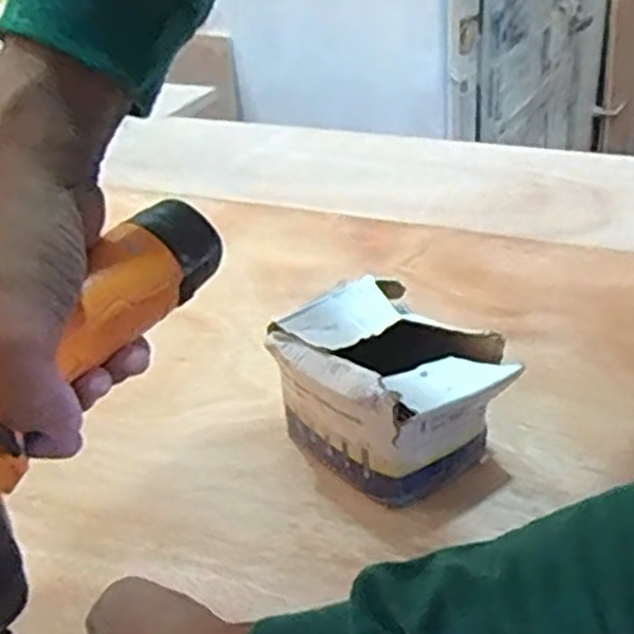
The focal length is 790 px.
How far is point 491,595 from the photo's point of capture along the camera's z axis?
0.29m

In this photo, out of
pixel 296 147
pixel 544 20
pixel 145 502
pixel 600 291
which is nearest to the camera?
pixel 145 502

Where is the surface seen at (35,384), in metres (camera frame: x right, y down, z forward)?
(-0.116, 0.028, 0.338)

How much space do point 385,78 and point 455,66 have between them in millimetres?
181

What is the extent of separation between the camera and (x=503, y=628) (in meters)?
0.28

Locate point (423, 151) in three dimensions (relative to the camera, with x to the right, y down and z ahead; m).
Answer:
(0.145, -0.222, 1.075)

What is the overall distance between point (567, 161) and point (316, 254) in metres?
0.35

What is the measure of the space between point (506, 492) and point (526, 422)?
0.08m

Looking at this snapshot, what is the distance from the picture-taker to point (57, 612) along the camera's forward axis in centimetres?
48.7

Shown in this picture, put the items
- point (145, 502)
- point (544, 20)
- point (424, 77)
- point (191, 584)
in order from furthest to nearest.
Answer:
1. point (544, 20)
2. point (424, 77)
3. point (145, 502)
4. point (191, 584)

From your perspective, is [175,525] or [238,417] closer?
[175,525]

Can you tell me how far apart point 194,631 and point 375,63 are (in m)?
1.51

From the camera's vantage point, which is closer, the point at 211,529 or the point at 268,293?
the point at 211,529

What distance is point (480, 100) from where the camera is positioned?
1853 millimetres

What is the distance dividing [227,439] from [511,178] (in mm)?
529

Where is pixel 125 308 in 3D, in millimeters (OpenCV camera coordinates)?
(-91, -4, 388)

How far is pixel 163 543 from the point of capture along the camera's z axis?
0.52m

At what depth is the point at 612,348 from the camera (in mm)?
642

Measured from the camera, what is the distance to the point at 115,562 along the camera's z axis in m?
0.52

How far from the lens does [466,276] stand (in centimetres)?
76.1

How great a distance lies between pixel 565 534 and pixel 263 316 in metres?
0.49

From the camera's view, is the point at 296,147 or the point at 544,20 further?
the point at 544,20

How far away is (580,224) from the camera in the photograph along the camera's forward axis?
32.96 inches
